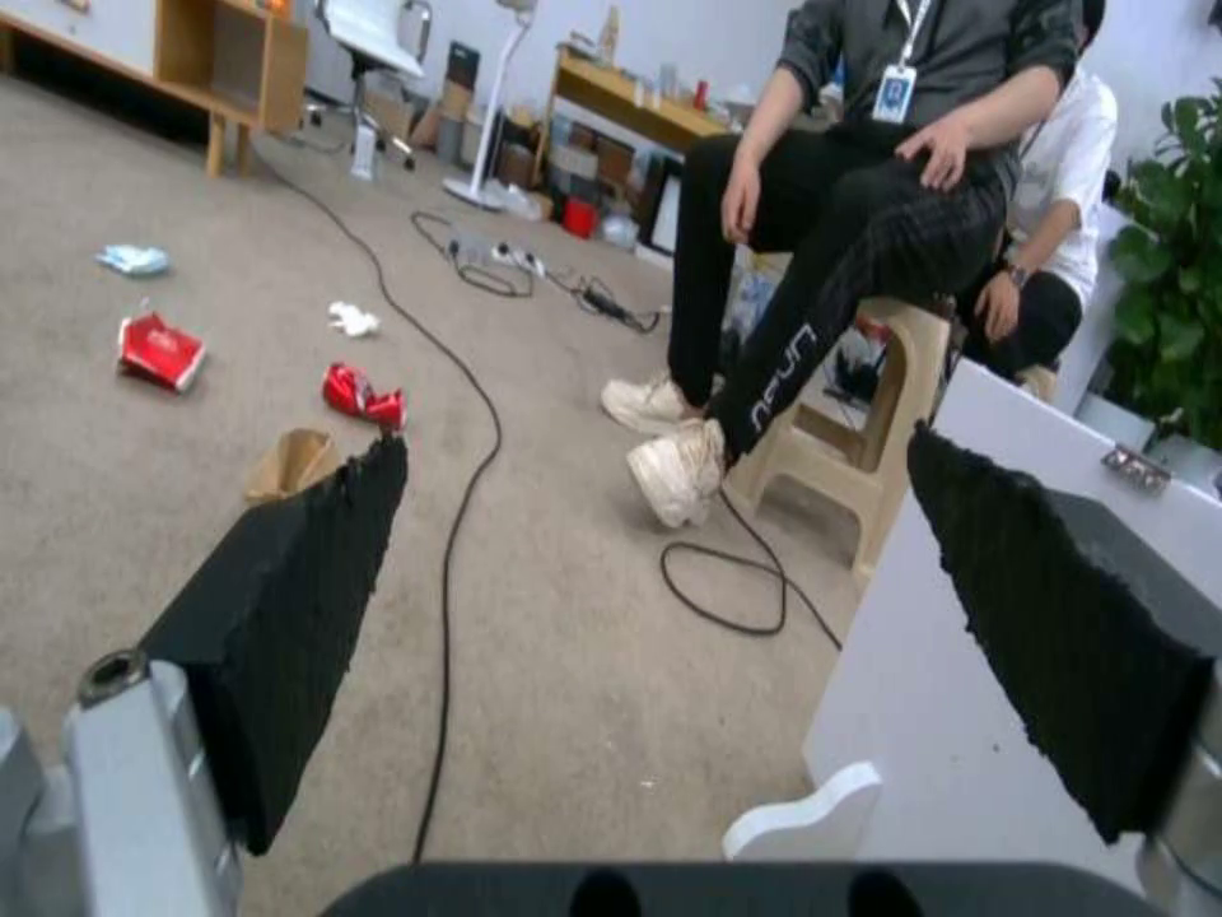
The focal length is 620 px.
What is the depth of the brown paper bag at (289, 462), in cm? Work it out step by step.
True span ≈ 11.6 cm
Endpoints: (245, 485), (334, 441)
Span in the image = √((334 - 245)² + (485 - 441)²) = 99 px
Distance from the camera = focal length × true span / span in the image = 620 × 11.6 / 99 = 72.6 cm
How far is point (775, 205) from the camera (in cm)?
135.4
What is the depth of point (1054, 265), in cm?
193.0
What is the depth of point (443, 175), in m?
3.644
